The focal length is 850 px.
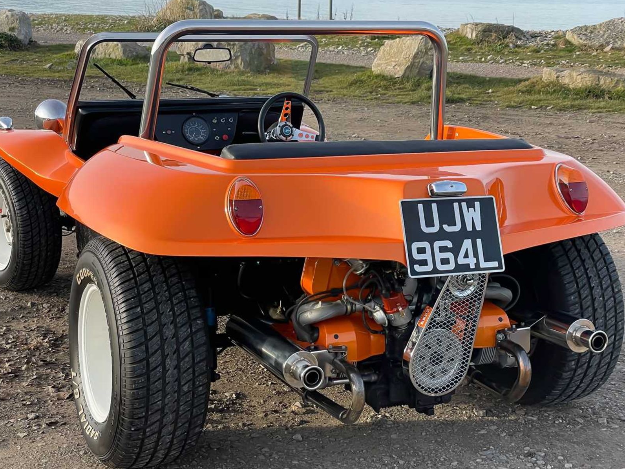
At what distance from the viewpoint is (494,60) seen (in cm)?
1830

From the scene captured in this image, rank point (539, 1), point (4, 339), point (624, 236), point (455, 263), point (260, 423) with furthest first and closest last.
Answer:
point (539, 1)
point (624, 236)
point (4, 339)
point (260, 423)
point (455, 263)

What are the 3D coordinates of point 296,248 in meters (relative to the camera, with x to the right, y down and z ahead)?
(-0.05, 0.05, 2.79)

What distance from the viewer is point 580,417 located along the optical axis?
3.74m

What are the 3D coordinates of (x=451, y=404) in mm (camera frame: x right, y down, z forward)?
(624, 762, 3818)

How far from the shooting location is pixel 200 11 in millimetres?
20986

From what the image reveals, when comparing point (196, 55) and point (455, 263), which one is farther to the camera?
point (196, 55)

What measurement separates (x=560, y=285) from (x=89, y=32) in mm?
22769

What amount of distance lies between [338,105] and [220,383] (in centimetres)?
903

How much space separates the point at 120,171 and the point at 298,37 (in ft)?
5.06

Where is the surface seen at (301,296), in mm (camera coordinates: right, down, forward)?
(-44, 242, 3312)

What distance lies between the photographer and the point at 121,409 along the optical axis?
2.92 metres

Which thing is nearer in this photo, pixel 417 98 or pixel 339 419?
pixel 339 419

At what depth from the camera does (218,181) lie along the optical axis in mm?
2863

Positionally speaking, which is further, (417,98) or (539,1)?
(539,1)

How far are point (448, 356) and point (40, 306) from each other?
9.07 feet

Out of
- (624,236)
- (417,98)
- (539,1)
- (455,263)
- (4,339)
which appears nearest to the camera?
(455,263)

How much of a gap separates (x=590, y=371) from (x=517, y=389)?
1.65 feet

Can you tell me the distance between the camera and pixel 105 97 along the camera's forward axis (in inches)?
506

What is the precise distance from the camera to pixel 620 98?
13420 millimetres

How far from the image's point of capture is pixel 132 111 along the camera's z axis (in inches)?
185

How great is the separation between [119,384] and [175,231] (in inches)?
23.3

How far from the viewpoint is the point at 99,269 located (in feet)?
10.0
